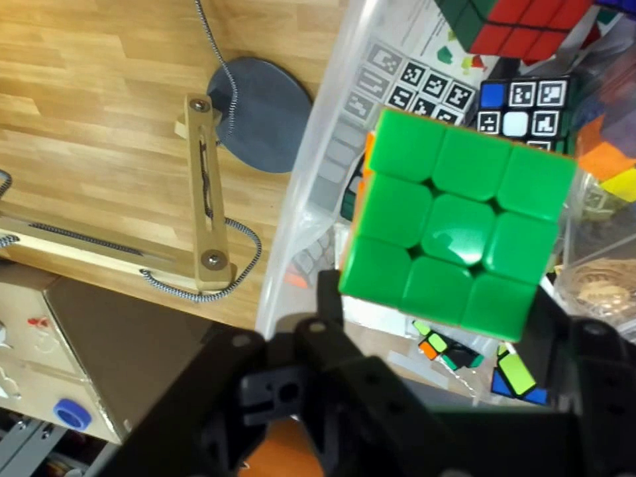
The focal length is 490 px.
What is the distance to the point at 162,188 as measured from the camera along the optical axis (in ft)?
2.55

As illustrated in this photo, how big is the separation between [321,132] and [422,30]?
0.11m

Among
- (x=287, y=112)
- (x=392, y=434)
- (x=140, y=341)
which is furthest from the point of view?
(x=140, y=341)

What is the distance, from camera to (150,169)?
759mm

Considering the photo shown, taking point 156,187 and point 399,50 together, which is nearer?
point 399,50

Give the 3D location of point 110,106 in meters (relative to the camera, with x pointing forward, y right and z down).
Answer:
(0.702, -0.291, -0.187)

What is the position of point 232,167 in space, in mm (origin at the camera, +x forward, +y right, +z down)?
(686, -119, -99)

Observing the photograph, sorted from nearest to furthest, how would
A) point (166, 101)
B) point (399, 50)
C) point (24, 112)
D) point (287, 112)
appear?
point (399, 50), point (287, 112), point (166, 101), point (24, 112)

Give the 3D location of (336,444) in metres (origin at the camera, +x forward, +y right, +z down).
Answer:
(0.102, 0.004, 0.043)

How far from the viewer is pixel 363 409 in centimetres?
8.6

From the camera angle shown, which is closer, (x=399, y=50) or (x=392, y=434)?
(x=392, y=434)

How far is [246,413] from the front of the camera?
113mm

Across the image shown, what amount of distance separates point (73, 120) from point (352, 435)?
30.81 inches

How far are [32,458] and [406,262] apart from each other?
311.2 cm

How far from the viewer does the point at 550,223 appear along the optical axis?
140 mm

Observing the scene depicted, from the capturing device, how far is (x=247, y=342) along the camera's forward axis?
11.4 centimetres

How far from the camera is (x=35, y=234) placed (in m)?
0.41

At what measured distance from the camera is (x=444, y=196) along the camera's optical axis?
0.469 feet

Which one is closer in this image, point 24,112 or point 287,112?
point 287,112

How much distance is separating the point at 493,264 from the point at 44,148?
85.6 cm

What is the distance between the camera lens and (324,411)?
0.10m

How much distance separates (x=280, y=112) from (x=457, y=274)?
0.48 meters

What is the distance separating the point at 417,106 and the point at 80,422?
61.34 inches
